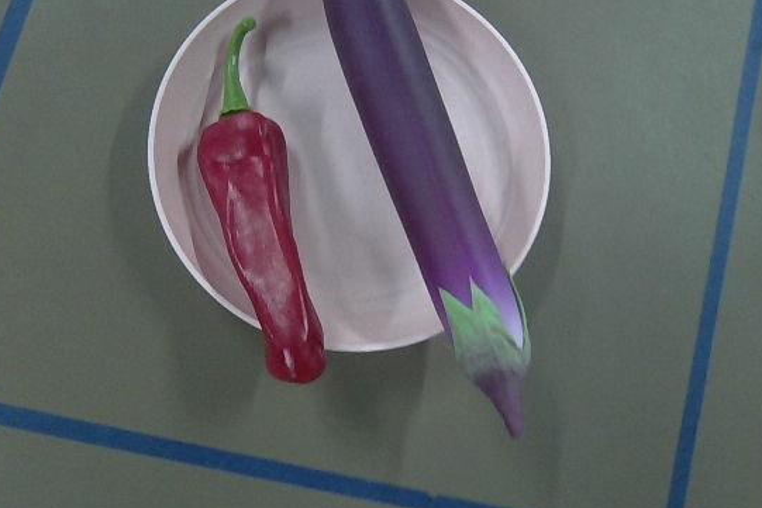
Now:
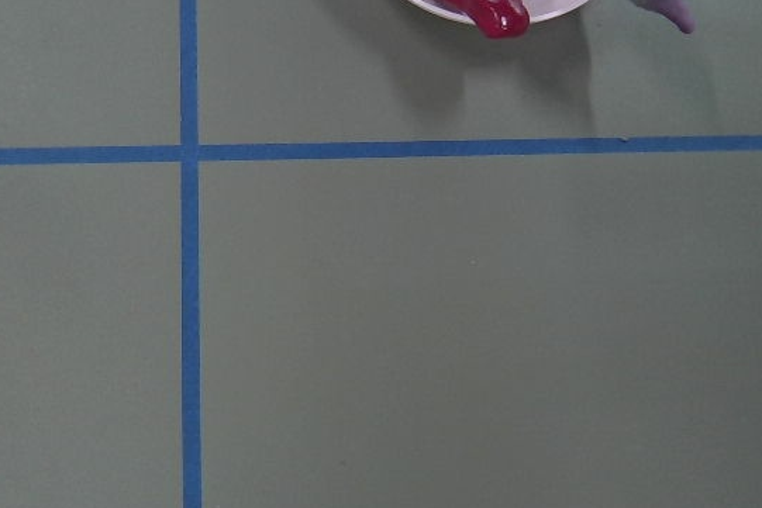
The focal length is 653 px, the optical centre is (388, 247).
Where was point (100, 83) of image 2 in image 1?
out of view
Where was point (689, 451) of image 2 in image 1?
out of view
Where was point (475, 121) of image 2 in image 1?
[256, 433]
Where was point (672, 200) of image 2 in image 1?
out of view
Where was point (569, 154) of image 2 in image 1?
[359, 500]
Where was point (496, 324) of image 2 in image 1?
out of view
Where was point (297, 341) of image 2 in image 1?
out of view
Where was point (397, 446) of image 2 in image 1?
out of view
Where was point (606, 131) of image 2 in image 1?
[412, 482]
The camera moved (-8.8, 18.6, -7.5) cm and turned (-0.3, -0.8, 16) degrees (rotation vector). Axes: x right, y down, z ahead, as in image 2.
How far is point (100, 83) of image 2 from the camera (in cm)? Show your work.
In image 1: out of view, so can't triangulate
Estimated depth ~ 38.8 cm
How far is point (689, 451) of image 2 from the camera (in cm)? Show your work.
In image 1: out of view, so can't triangulate
Estimated depth ~ 39.4 cm
